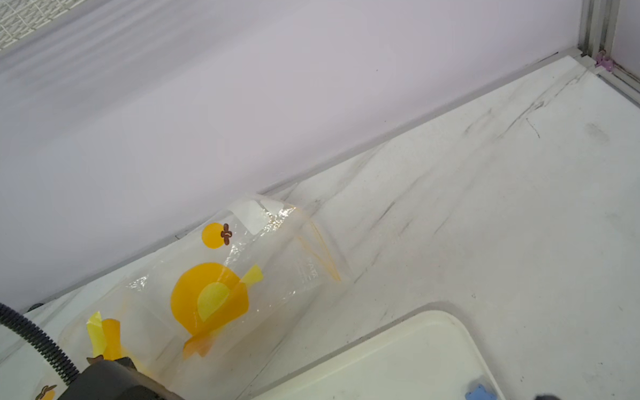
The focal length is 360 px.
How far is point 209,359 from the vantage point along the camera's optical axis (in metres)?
0.426

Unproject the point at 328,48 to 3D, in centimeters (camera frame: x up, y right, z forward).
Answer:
(17.6, 1.3, 45.8)

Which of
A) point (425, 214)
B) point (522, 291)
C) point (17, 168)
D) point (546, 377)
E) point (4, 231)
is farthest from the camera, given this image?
point (4, 231)

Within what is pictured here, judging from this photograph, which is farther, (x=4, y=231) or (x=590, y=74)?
(x=4, y=231)

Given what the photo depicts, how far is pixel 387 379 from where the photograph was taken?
0.324m

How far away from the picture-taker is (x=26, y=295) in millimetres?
649

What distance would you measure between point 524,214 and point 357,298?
198 mm

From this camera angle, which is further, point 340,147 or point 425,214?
point 340,147

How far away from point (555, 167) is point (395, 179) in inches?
7.37

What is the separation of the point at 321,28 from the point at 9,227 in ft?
1.679

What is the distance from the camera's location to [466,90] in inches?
20.61

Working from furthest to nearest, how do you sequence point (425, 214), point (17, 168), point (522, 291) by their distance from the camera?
point (17, 168), point (425, 214), point (522, 291)

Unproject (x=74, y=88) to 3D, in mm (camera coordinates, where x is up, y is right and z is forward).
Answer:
(119, -279, 449)

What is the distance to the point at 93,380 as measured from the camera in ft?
0.654

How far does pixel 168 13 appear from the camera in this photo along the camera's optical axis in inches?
16.19

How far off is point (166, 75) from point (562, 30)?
1.747 feet

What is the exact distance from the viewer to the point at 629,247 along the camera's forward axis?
0.996 ft

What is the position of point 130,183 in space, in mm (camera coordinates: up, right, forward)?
(21, -265, 540)

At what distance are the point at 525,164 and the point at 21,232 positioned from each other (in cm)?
69.5

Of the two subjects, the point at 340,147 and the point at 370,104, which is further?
the point at 340,147

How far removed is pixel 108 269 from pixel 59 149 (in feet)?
0.703

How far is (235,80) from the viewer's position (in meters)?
0.467

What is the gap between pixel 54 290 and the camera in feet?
2.140
